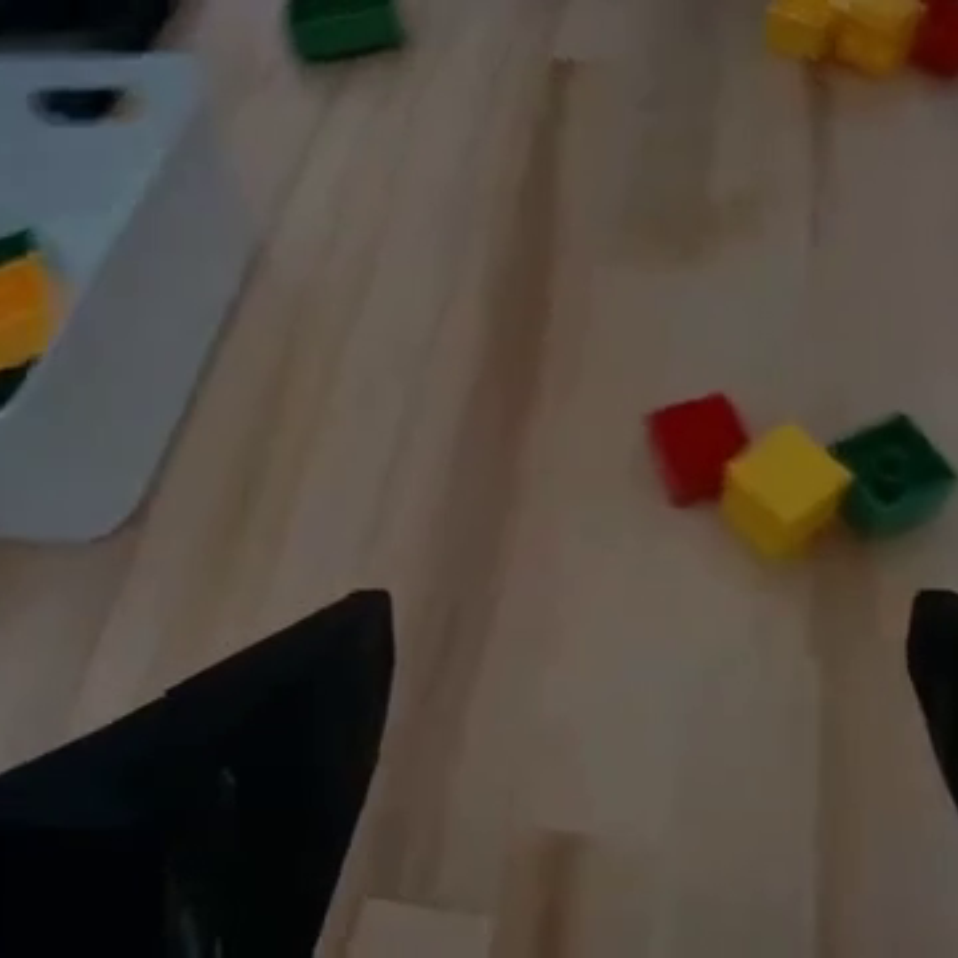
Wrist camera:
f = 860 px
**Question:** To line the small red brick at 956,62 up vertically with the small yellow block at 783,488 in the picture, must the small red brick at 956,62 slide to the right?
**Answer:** no

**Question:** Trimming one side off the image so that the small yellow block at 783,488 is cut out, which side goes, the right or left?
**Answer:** right

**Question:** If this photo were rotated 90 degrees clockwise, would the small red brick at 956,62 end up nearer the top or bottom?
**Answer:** bottom

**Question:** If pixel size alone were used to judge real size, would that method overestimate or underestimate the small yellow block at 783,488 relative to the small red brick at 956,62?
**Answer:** overestimate

